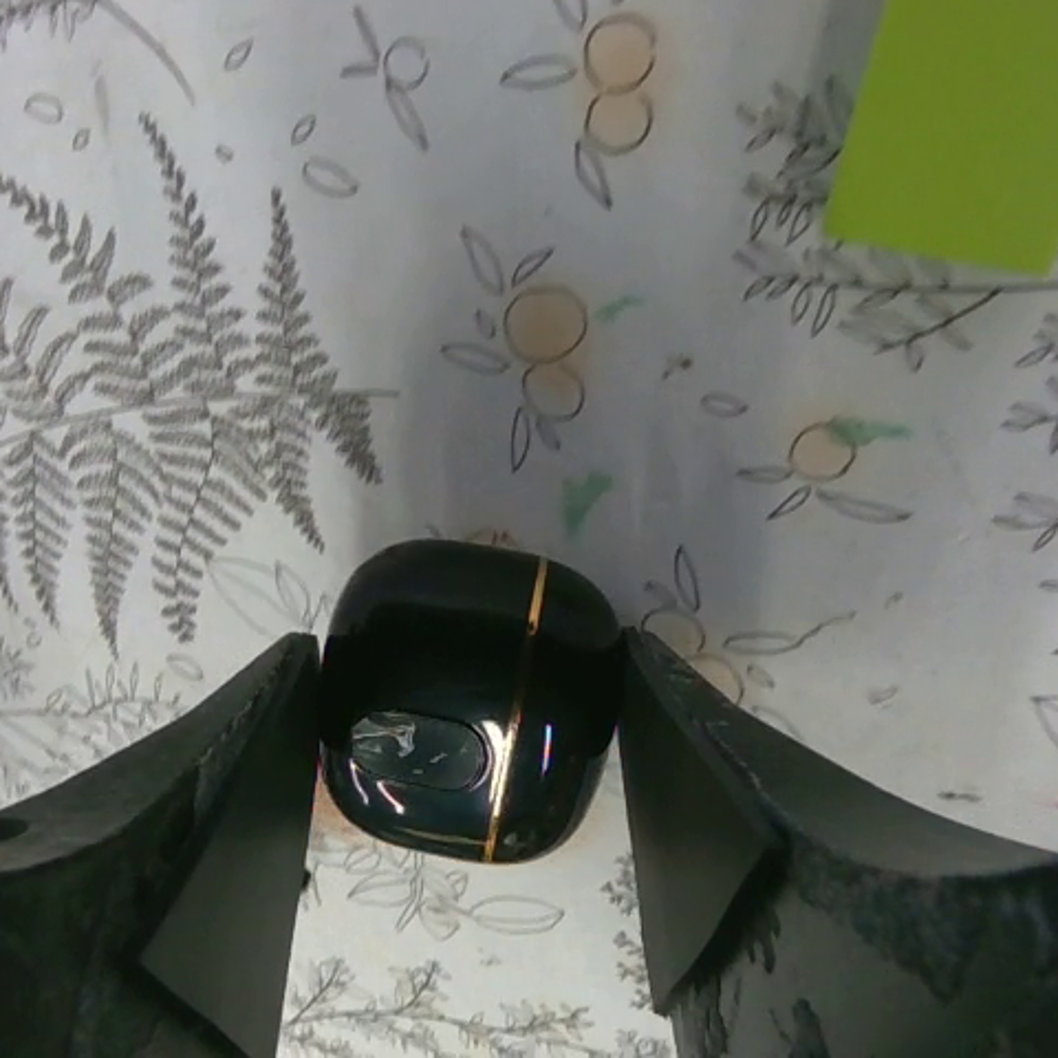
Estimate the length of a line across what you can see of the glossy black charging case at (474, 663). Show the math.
True size ≈ 4.5 cm
Edges: (440, 854), (495, 549)
Size in the image = √((495 − 440)² + (854 − 549)²) = 310 px
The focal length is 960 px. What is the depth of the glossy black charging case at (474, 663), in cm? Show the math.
Depth = focal length × true size ÷ size in the image = 960 × 4.5 ÷ 310 = 13.9 cm
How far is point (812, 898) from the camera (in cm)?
5.9
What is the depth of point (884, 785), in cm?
14.1
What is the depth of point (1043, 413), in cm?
11.5
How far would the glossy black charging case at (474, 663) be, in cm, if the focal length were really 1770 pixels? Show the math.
Depth = focal length × true size ÷ size in the image = 1770 × 4.5 ÷ 310 = 25.7 cm
